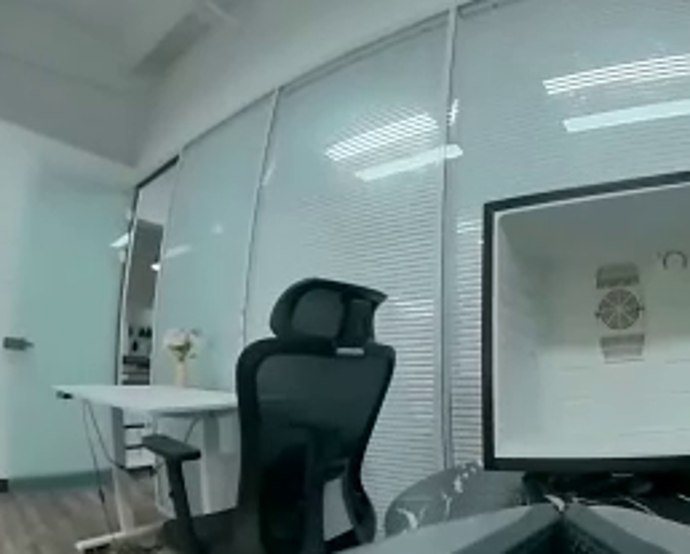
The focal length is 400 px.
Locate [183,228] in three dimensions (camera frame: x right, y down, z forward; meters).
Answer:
(-1.034, -0.300, 2.796)

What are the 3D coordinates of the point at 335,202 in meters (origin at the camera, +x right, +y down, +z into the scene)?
(-0.045, -0.305, 1.757)

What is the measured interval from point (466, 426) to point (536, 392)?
0.51 metres

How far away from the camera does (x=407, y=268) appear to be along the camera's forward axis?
1.41 metres

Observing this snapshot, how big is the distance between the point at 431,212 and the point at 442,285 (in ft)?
0.86

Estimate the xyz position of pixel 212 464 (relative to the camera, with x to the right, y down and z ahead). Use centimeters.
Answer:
(-53.2, 66.7, 155.1)

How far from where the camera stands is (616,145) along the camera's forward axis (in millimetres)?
949

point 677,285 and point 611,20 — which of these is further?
point 611,20

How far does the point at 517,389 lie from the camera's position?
2.084ft

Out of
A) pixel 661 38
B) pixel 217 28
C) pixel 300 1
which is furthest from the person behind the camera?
pixel 217 28

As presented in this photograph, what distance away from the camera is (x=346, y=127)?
1.82 meters

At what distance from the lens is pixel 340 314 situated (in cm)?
109.8

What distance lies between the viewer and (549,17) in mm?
1206

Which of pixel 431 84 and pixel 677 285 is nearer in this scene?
pixel 677 285

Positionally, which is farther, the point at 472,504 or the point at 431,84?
the point at 431,84

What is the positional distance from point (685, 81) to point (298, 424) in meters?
1.46

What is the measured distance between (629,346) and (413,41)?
5.195ft

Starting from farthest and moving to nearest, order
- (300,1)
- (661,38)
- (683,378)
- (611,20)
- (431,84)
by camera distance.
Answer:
1. (300,1)
2. (431,84)
3. (611,20)
4. (661,38)
5. (683,378)

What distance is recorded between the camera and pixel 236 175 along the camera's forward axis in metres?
2.42

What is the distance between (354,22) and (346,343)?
1.68m

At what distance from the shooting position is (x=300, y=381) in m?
1.05

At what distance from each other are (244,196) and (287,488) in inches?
62.75

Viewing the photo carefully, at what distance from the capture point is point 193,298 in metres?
2.50
